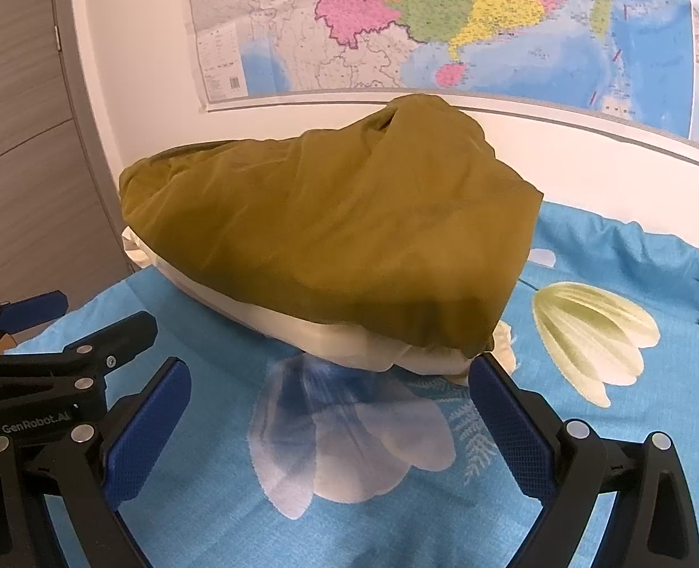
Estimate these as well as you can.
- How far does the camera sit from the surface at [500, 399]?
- ~3.5 inches
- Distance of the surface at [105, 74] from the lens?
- ~34.2 inches
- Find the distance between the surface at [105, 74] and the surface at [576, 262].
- ~58.8 inches
